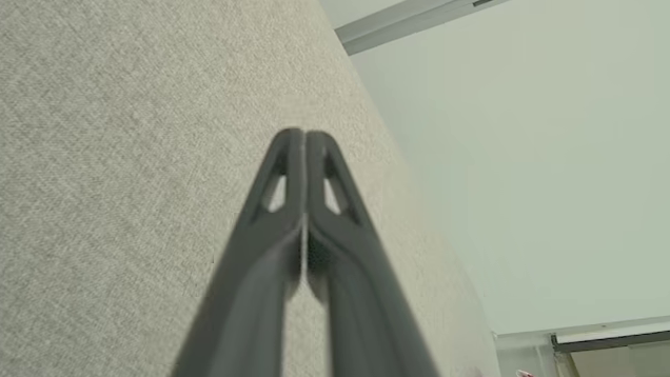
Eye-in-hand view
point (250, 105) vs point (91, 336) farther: point (250, 105)
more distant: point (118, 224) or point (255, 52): point (255, 52)
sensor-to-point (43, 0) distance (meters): 0.151
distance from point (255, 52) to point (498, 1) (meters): 0.578
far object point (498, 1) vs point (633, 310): point (633, 310)
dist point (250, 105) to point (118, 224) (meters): 0.098
